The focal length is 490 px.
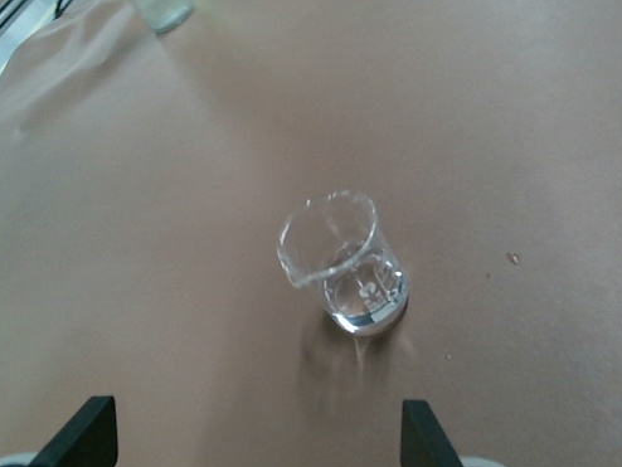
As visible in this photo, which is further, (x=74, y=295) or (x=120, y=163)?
(x=120, y=163)

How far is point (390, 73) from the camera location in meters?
0.372

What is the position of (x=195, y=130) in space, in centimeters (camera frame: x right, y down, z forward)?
(-10.8, -9.6, 45.1)

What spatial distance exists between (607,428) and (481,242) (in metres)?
0.099

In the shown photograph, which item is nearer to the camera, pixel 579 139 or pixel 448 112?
pixel 579 139

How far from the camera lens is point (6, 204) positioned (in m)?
0.540

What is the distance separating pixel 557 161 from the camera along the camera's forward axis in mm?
260

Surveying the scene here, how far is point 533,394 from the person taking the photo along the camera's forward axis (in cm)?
19.7

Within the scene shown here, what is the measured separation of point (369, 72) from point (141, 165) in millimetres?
227

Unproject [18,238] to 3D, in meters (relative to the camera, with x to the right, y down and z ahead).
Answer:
(-0.293, 0.005, 0.475)

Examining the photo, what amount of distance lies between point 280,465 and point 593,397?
134 millimetres

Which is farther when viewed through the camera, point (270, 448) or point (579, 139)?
point (579, 139)

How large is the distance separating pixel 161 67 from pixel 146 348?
40.1 centimetres

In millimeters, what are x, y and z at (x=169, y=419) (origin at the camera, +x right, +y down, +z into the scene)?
(-78, 103, 265)

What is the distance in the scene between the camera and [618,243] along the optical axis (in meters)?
0.220

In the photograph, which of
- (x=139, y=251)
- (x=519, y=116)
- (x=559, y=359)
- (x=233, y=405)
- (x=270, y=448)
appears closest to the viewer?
(x=559, y=359)

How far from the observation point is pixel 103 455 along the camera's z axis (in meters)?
0.138

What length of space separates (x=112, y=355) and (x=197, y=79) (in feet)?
1.049

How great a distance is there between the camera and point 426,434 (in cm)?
12.5

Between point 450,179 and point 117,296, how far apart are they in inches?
9.61

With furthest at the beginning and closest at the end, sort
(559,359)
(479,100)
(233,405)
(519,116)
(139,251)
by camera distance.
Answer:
(139,251) → (479,100) → (519,116) → (233,405) → (559,359)

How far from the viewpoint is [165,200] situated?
400mm

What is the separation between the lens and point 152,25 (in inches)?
25.81
